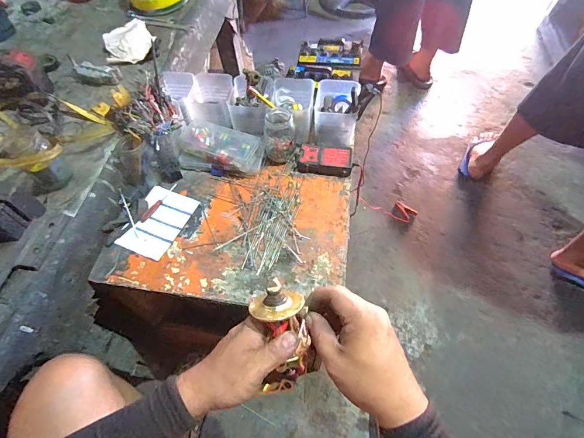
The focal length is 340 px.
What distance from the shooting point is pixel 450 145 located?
1.365 meters

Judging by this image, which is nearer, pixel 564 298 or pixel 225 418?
pixel 225 418

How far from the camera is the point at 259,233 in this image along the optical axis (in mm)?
615

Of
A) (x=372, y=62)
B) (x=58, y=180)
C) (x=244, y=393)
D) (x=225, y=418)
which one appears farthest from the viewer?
(x=372, y=62)

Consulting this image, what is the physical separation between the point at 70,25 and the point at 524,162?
1.595m

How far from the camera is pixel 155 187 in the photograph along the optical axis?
67.2cm

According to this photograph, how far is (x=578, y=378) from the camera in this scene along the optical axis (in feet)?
3.013

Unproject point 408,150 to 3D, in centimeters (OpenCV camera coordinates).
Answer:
(45.4, -26.8, 135.4)

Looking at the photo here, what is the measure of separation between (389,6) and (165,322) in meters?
1.330

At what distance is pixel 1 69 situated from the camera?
63.7 cm

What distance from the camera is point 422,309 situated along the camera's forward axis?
1028 mm

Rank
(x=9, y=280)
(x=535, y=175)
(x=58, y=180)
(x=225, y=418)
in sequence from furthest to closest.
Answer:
(x=535, y=175) > (x=225, y=418) > (x=58, y=180) > (x=9, y=280)

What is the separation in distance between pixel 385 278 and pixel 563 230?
63.7cm

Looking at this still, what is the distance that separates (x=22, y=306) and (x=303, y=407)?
2.244ft

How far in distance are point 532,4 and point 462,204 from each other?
1.511 metres

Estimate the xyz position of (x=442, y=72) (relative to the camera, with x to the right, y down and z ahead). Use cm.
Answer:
(70.8, -69.6, 162.8)

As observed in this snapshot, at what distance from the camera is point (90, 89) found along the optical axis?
737 millimetres

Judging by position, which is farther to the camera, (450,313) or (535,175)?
(535,175)

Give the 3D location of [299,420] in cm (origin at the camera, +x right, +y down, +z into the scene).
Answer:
(1.7, 50.4, 87.9)

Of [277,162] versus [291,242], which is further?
[277,162]

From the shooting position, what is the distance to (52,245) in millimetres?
526

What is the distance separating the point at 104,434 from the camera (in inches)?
14.15

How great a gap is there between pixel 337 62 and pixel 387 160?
444 millimetres
